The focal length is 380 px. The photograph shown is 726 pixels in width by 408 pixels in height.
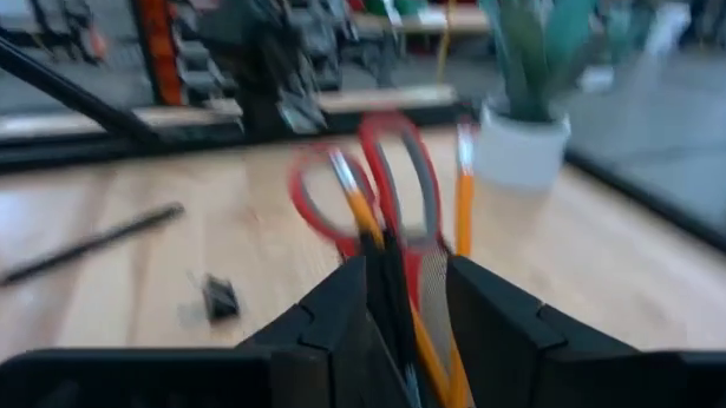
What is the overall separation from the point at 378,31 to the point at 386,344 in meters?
2.148

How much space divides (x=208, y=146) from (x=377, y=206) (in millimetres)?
372

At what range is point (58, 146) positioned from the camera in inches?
17.90

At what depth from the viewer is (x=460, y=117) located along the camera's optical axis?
1.965 ft

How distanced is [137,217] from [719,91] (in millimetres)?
5379

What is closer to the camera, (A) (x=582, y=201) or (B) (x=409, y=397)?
(B) (x=409, y=397)

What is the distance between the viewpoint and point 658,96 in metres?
3.653

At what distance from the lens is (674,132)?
2.887m

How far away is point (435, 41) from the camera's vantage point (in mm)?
4194

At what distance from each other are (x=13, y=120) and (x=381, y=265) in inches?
24.50

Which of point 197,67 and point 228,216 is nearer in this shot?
point 228,216

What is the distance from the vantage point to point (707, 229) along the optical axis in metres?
0.360

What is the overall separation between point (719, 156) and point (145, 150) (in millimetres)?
3432

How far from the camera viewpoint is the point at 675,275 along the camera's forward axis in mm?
325

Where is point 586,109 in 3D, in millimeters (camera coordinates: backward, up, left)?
(-3300, 831, -1953)

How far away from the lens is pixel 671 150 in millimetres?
2611

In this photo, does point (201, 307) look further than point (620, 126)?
No

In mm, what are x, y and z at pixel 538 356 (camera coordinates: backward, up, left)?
(-57, -23, -26)

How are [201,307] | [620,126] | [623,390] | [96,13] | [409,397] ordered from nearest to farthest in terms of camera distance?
[623,390] → [409,397] → [201,307] → [96,13] → [620,126]

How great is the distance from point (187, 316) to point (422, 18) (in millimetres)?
2176

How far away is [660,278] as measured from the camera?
32.0 centimetres

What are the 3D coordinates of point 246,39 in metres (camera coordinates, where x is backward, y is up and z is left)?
(-0.422, 0.182, 0.129)

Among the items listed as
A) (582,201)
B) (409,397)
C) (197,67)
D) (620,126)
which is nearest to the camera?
(409,397)
